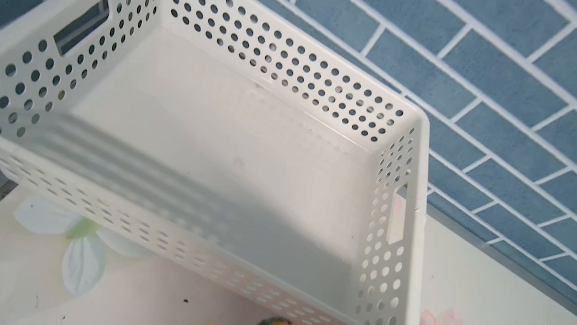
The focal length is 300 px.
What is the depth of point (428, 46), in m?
0.289
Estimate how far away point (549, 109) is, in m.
0.282
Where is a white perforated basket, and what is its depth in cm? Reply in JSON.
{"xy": [199, 129], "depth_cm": 31.2}
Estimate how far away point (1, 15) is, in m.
0.230
